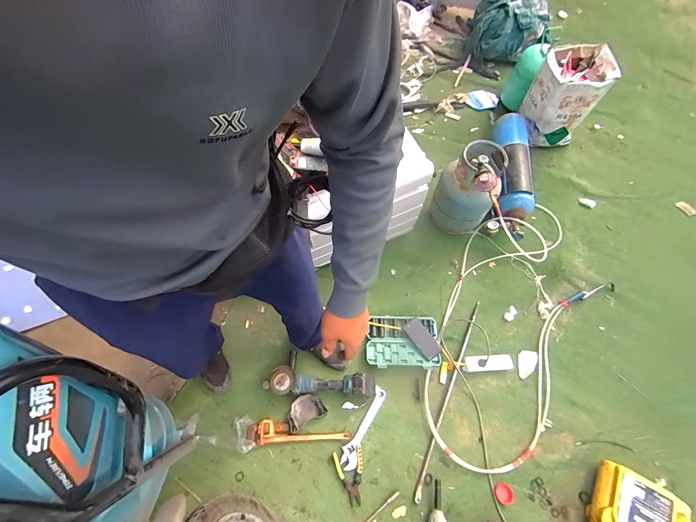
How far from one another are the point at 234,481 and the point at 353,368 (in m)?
0.560

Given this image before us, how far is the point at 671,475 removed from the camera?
1.103 metres

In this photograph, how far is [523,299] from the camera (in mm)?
1373

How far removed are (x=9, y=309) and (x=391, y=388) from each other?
184.5cm

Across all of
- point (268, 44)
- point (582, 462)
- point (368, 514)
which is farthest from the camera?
point (582, 462)

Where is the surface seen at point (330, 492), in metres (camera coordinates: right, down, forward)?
(-0.060, 0.797, 1.027)

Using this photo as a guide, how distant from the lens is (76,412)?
0.581 metres

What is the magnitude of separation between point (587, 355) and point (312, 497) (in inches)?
48.49

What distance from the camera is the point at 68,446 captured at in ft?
1.853

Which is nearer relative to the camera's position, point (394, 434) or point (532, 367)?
point (394, 434)

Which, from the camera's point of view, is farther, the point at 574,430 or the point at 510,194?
the point at 510,194

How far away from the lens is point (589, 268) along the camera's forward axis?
144.9 cm

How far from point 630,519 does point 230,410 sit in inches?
54.77

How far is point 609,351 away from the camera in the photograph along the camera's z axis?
4.224 ft

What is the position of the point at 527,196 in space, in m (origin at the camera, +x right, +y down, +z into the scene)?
(0.812, -0.292, 1.354)

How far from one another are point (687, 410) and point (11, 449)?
213.3 centimetres

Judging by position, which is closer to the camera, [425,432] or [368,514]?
[368,514]

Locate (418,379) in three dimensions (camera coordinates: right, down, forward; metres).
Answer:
(0.284, 0.476, 1.199)

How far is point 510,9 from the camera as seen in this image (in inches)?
81.87

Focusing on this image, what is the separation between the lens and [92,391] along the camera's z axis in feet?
2.025

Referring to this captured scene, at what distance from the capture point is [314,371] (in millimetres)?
1172

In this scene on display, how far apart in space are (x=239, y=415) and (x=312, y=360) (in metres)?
0.339

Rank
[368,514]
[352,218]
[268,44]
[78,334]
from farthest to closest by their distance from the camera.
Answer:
[78,334] > [368,514] > [352,218] > [268,44]
